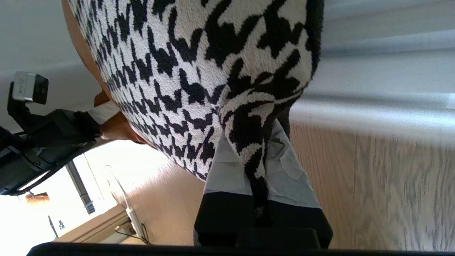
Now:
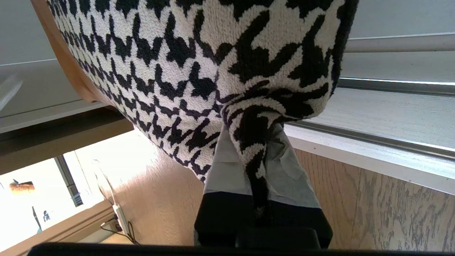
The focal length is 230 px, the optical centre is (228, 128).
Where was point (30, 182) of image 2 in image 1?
[45, 193]
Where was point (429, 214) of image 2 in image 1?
[420, 172]
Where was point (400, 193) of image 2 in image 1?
[393, 155]
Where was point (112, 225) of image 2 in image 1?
[126, 228]
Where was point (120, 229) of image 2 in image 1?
[134, 232]
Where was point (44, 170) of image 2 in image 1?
[57, 181]
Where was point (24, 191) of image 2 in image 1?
[39, 202]
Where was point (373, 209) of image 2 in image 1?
[370, 175]
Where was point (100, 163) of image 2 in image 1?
[112, 169]
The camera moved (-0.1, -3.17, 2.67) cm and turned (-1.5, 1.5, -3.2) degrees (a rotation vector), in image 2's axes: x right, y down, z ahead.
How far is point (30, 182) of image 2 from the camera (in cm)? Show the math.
Same point in image 1: (45, 193)
Lens distortion: small
Without the rotation = (45, 193) rotated by (1.5, -1.5, 3.2) degrees = (33, 177)
Parallax in y = 177 - 182 = -5 px, too small to triangulate
Depth by eye ~ 183.6 cm
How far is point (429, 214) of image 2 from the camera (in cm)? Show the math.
Same point in image 1: (420, 172)
Lens distortion: small
Without the rotation = (420, 172) rotated by (1.5, -1.5, 3.2) degrees = (407, 175)
Parallax in y = 175 - 214 = -39 px
Pixels from centre = 175 - 128 = 47 px
Depth = (focal length * move down - pixels from centre * move ahead) / parallax = (230 * (-3.17) - 47 * 2.67) / (-39) = (-729.1 - 125.49) / (-39) = -854.59 / (-39) = 21.9 cm
